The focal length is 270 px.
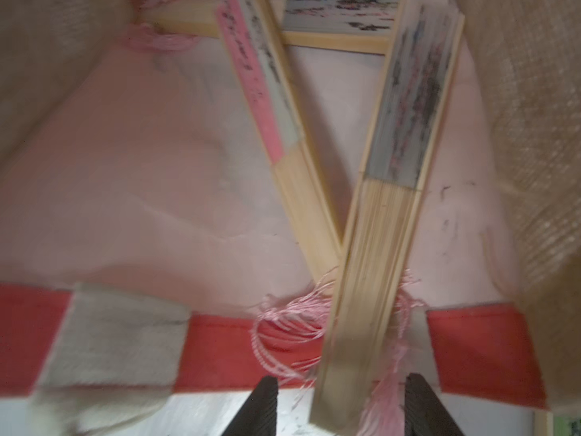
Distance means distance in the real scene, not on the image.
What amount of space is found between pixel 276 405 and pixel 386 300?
0.198 ft

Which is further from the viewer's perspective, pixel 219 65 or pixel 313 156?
pixel 219 65

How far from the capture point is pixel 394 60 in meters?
0.121

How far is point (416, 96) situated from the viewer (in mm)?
118

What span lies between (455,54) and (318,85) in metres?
0.067

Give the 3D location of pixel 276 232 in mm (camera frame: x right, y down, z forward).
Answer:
(-7, 7, 141)

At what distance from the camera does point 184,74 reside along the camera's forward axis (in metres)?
0.169

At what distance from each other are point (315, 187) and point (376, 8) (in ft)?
0.307

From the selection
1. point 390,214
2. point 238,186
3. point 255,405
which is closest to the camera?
point 255,405

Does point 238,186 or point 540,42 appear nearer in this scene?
point 540,42

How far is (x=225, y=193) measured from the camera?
0.478 ft

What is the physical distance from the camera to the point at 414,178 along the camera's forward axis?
11.5 centimetres

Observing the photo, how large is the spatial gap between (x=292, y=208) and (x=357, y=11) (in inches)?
4.05

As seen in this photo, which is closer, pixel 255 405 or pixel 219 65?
pixel 255 405

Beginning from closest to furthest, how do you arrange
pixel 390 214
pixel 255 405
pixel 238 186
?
pixel 255 405
pixel 390 214
pixel 238 186

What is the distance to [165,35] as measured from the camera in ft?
0.559

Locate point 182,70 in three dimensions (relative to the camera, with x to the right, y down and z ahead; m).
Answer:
(-0.063, -0.080, 0.169)

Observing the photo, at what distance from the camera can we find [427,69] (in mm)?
119

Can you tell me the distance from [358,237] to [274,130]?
2.50 inches

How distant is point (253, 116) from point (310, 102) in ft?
0.107

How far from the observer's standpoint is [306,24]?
0.147 m

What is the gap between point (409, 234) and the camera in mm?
115

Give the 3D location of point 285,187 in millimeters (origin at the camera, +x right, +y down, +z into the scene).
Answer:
(-2, -14, 133)
